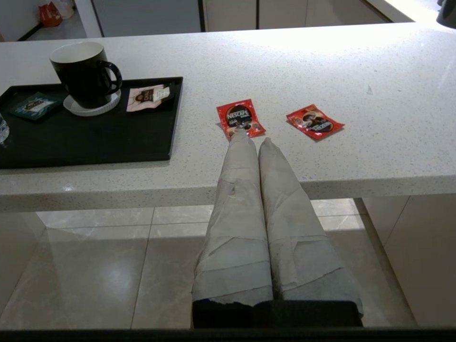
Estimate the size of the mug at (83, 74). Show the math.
Actual size: about 8.7 cm
Opposite edges: (65, 87), (106, 59)
Size in pixels = sqrt((106 - 65)^2 + (87 - 59)^2) = 50 px
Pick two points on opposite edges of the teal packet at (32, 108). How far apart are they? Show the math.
Actual size: about 7.2 cm
Opposite edges: (18, 116), (53, 97)
Size in pixels = sqrt((53 - 18)^2 + (116 - 97)^2) = 40 px
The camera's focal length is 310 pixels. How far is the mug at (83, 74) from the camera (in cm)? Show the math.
Distance = focal length * actual size / size in pixels = 310 * 8.7 / 50 = 53.9 cm
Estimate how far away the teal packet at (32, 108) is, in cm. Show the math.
Distance = focal length * actual size / size in pixels = 310 * 7.2 / 40 = 55.8 cm
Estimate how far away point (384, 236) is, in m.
1.254
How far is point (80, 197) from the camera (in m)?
0.431
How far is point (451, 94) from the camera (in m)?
0.579
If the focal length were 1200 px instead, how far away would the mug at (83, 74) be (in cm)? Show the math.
Distance = focal length * actual size / size in pixels = 1200 * 8.7 / 50 = 208.8 cm
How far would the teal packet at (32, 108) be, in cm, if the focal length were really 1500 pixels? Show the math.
Distance = focal length * actual size / size in pixels = 1500 * 7.2 / 40 = 270.0 cm
